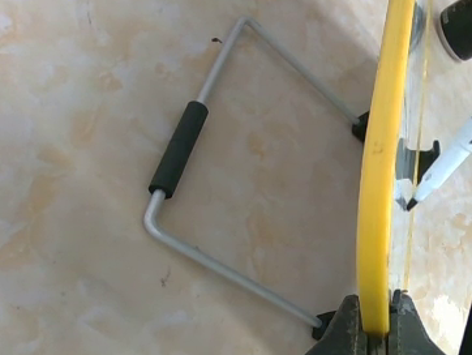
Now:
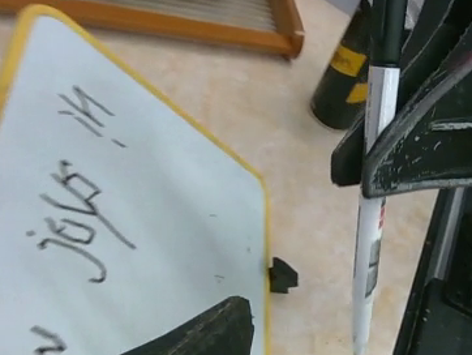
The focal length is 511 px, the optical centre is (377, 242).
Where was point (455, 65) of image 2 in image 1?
moved
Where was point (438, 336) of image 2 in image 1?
out of view
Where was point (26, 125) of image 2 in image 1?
out of view
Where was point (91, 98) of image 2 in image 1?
out of view
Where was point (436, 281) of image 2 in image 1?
out of view
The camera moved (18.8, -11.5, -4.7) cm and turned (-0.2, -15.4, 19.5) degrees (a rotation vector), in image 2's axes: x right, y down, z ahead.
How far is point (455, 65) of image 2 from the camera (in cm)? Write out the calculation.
Same point in image 1: it moved, so can't triangulate
Estimated depth ~ 18.1 cm
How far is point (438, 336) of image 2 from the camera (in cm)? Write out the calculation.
Same point in image 1: out of view, so can't triangulate
Estimated depth ~ 47.1 cm
